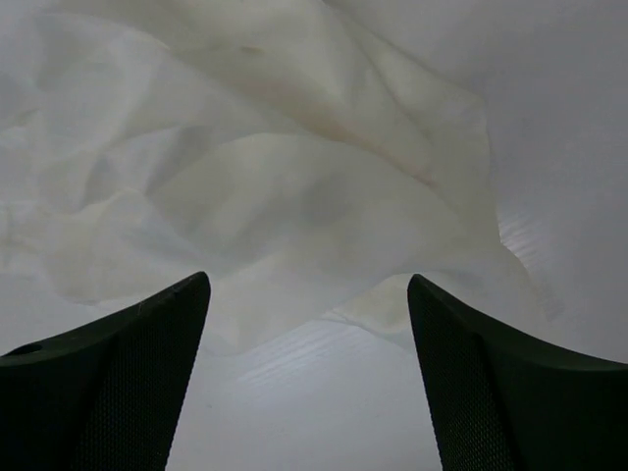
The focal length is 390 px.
Along the gripper's forward direction, how far do the fingertips have left to the rumpled fabric at column 295, row 167?
(A) 23.2 cm
(B) 81.0 cm
(C) 12.4 cm
(D) 43.3 cm
(C) 12.4 cm
How far should you strafe to line up with the rumpled fabric at column 295, row 167 (centimetres)?
left 1.4 cm
